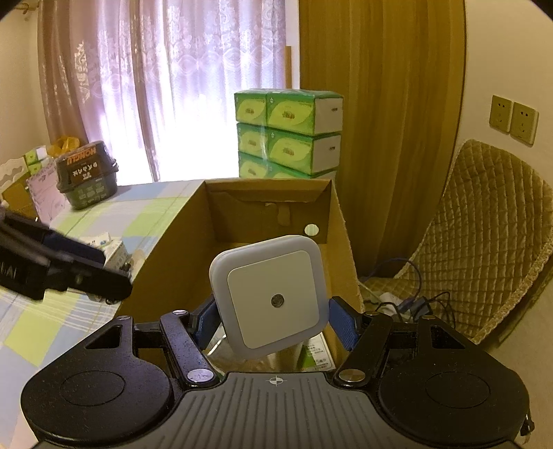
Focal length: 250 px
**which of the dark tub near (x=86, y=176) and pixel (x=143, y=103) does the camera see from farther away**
pixel (x=143, y=103)

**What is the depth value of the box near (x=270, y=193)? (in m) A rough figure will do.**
0.41 m

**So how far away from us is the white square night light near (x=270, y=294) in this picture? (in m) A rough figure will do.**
0.13 m

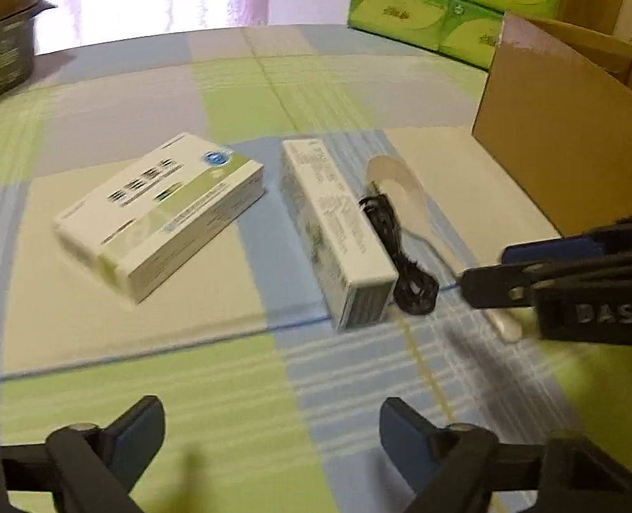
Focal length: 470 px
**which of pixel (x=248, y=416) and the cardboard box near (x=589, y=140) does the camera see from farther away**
the cardboard box near (x=589, y=140)

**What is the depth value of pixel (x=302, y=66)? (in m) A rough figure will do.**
0.48 m

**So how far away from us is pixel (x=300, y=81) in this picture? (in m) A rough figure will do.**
0.45 m

